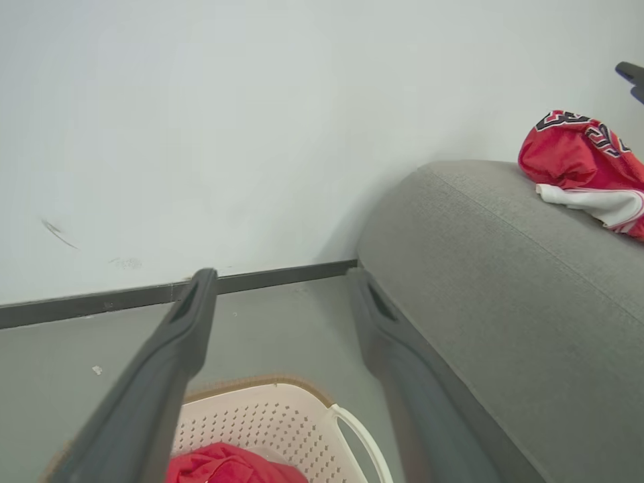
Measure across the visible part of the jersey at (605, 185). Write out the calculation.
True size ≈ 9.7 cm
Edge pixels: (592, 217), (624, 144)
Apparent size = √((624 − 592)² + (217 − 144)²) = 80 px
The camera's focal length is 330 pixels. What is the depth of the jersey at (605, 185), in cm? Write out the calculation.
Distance from the camera = focal length × true size ÷ apparent size = 330 × 9.7 ÷ 80 = 40.0 cm
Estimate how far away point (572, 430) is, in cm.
36.3
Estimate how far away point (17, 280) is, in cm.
46.2
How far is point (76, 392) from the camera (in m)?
0.450
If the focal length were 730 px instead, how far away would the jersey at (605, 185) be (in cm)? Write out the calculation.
Distance from the camera = focal length × true size ÷ apparent size = 730 × 9.7 ÷ 80 = 88.5 cm
